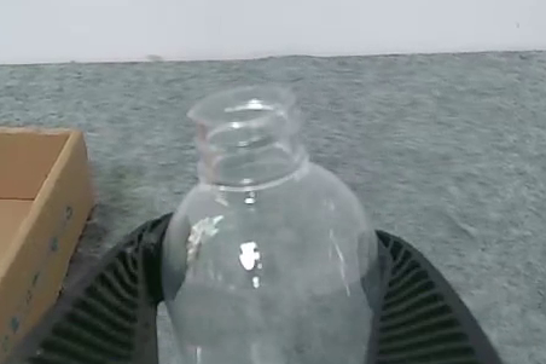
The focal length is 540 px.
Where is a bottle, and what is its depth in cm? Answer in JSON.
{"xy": [269, 254], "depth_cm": 11.2}
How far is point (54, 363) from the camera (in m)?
0.081
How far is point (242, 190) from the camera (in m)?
0.117
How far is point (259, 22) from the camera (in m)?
0.477
